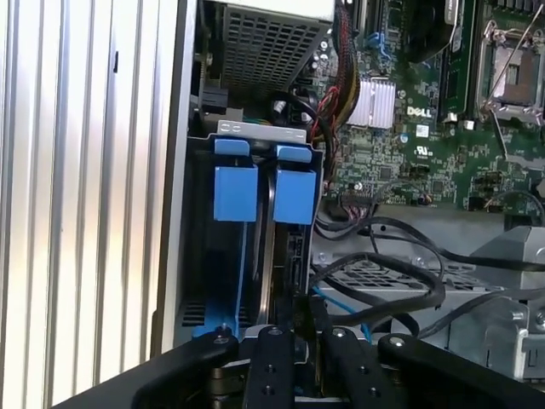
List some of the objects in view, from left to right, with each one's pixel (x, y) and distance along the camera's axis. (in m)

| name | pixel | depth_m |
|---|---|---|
| ribbed metal panel | [85, 85] | 0.295 |
| silver heat sink | [267, 43] | 0.185 |
| black cable | [288, 97] | 0.233 |
| black cable | [327, 226] | 0.309 |
| black cable | [340, 236] | 0.318 |
| blue cable | [373, 41] | 0.304 |
| silver heat sink | [375, 107] | 0.310 |
| black cable | [380, 192] | 0.312 |
| black cable | [411, 325] | 0.230 |
| green motherboard | [438, 141] | 0.330 |
| metal CPU socket | [509, 83] | 0.341 |
| black cable | [515, 294] | 0.248 |

